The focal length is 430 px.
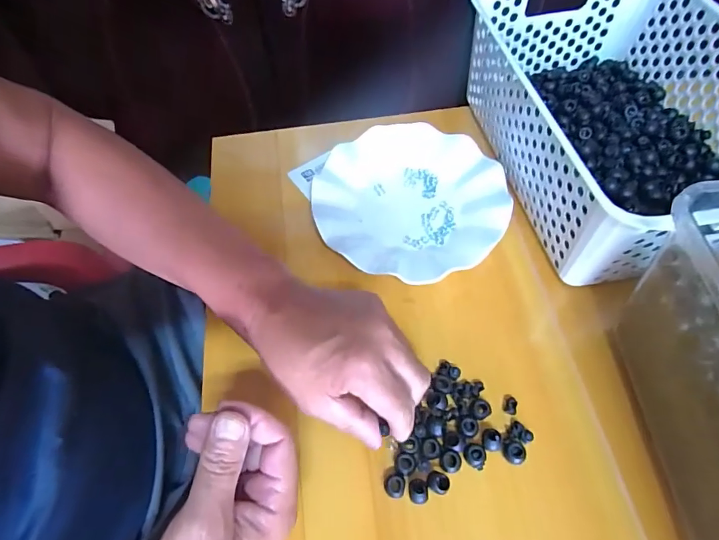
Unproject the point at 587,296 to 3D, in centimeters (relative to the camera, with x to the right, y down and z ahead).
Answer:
(20.1, 2.3, 39.2)

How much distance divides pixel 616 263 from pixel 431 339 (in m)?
0.155

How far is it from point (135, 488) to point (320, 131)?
399 millimetres

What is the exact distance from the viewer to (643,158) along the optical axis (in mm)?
424

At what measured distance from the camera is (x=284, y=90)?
912 mm

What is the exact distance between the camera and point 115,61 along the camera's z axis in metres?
0.647

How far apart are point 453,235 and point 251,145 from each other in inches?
10.30

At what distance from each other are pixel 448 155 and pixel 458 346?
20.3 centimetres

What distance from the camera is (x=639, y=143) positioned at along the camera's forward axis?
43.3 centimetres

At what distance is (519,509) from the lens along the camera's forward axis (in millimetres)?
302

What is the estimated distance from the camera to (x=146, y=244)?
31.4cm

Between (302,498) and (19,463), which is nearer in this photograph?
(19,463)

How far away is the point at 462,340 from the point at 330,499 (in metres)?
0.163

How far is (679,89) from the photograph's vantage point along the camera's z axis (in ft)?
1.479

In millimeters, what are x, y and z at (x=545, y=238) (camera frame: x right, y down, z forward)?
(165, -28, 395)

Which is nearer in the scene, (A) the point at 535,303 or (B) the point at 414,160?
(A) the point at 535,303

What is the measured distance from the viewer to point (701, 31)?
0.422 metres

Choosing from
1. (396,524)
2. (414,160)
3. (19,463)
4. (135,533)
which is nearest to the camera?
(19,463)

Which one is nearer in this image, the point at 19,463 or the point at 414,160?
the point at 19,463

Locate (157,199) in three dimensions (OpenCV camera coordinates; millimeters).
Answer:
(-148, -51, 314)

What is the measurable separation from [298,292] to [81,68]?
0.606m

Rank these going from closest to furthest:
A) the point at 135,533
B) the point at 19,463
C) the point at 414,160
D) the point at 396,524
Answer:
the point at 19,463 → the point at 396,524 → the point at 135,533 → the point at 414,160

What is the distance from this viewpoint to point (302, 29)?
2.582 ft
